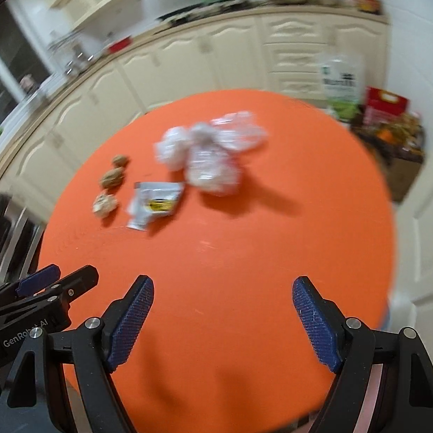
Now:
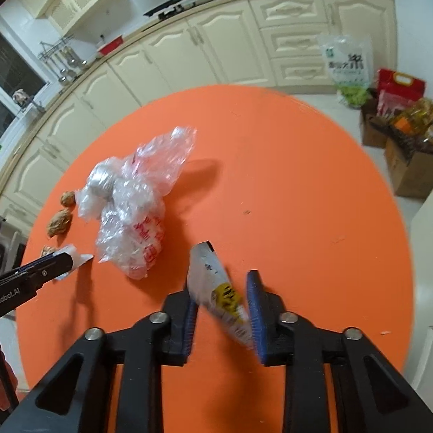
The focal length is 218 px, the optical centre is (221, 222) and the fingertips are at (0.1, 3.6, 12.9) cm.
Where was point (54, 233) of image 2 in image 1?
[108, 185]
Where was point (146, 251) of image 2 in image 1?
[236, 177]
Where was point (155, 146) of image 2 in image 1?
[233, 119]
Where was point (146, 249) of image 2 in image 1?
[239, 174]
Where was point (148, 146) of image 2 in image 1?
[226, 120]
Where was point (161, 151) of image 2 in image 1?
[237, 124]
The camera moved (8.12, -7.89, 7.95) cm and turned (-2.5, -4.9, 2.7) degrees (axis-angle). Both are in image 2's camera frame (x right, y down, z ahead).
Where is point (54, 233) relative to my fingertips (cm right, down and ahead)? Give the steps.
Match in image 1: (108, 185)
Lens distortion: too large to triangulate
Depth by eye ≈ 24.2 cm
Right of the camera ≈ -23.7 cm
Down from the camera ≈ 1.5 cm
From the fingertips = (right, down, depth) − fingertips = (-23.7, 1.5, 24.2) − (0.1, 3.6, 12.9) = (-23.8, -2.1, 11.3) cm
Between the fingers? no
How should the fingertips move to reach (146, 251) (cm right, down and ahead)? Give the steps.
Match in image 1: (236, 177)
Lens distortion: small
Without the rotation = (236, 177) rotated by (2.5, 4.9, -2.7) degrees = (253, 165)
Disparity in x = 253 − 146 = 107 px
Pixels from centre = 253 − 221 = 32 px
Depth = (focal length × move right − pixels from centre × move ahead) ÷ disparity = (218 × 8.12 − 32 × 7.95) ÷ 107 = (1770.16 − 254.4) ÷ 107 = 1515.76 ÷ 107 = 14.2 cm
Right of the camera ≈ -5.2 cm
Down from the camera ≈ 2.0 cm
From the fingertips = (right, down, depth) − fingertips = (-5.2, 2.0, 14.2) − (0.1, 3.6, 12.9) = (-5.3, -1.6, 1.3) cm
Between the fingers? no
